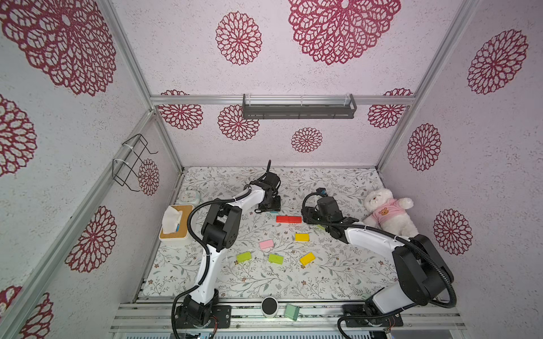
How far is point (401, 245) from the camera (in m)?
0.48
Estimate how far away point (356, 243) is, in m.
0.62
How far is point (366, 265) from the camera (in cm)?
88.3
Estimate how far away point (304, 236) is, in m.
0.96
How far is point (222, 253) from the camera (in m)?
0.61
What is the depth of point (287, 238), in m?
0.96
